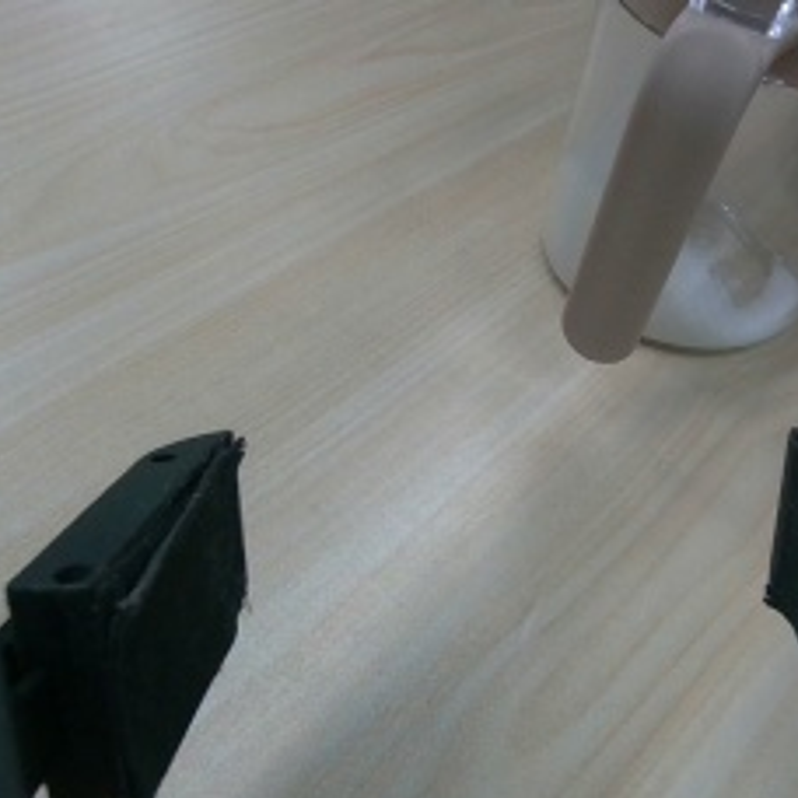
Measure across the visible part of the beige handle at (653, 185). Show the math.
Actual span ≈ 1.7 cm
Endpoints: (614, 167), (696, 206)
Span in pixels = √((696 − 614)² + (206 − 167)²) = 91 px
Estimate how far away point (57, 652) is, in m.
0.06
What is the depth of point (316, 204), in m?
0.23
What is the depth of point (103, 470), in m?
0.16
